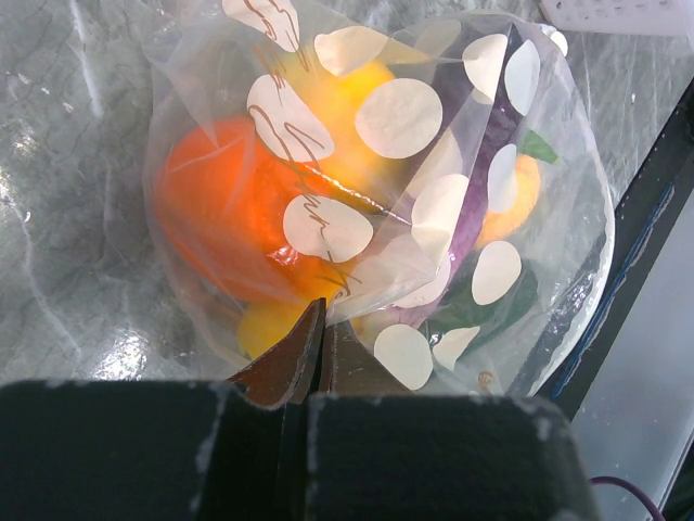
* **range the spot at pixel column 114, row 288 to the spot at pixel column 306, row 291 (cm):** 9.7
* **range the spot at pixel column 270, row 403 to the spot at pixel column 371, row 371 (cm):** 2.7
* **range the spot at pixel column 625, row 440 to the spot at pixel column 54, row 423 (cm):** 68.2
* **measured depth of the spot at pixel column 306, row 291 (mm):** 153
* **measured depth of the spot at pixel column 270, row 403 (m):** 0.066
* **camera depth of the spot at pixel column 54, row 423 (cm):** 3.2
